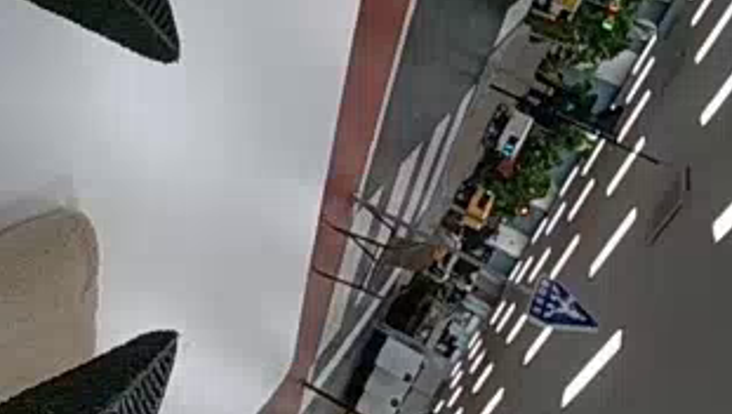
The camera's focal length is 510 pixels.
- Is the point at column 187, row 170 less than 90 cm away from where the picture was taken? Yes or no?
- Yes
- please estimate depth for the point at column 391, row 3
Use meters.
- 3.026 m
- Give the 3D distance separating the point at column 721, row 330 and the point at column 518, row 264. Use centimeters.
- 665.3 cm
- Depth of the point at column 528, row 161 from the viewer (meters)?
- 9.665 m
